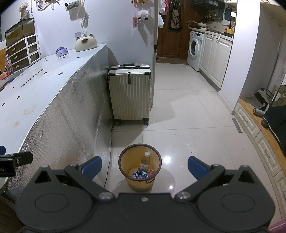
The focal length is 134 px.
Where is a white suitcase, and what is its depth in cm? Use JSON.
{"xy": [130, 94], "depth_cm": 108.5}
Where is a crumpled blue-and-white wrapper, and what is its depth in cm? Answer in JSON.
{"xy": [140, 175], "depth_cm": 80.6}
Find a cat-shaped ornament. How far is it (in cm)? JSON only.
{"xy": [85, 42], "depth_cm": 76.8}
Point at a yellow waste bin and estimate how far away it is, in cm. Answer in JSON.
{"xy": [124, 162], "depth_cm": 81.2}
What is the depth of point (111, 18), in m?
0.806
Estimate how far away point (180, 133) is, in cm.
124.6
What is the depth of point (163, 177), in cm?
92.2
